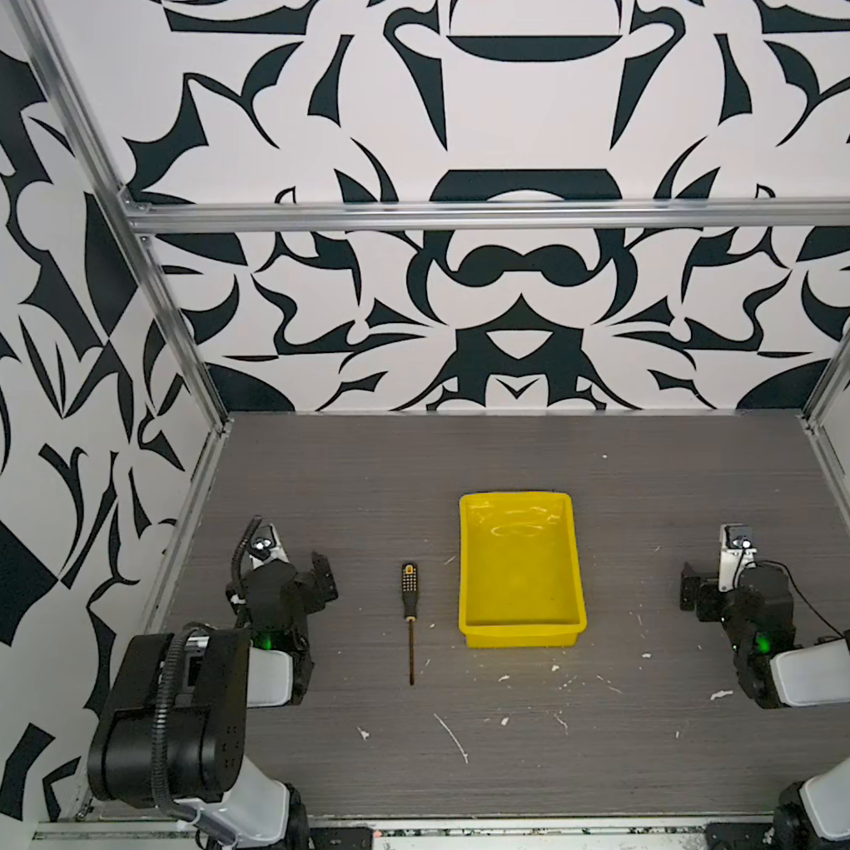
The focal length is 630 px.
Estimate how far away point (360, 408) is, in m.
1.267
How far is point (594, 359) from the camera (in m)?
1.197
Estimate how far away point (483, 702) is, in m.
0.884
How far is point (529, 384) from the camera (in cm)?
123.3
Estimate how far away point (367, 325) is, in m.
1.134
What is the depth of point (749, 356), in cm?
118.8
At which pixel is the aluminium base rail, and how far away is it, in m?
(561, 847), 0.765 m
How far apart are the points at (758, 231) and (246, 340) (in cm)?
89.7
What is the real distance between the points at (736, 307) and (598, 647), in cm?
63.5
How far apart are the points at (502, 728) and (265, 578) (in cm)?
37.6
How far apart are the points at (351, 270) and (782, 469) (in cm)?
85.1
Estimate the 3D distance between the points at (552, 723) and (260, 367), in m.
0.831
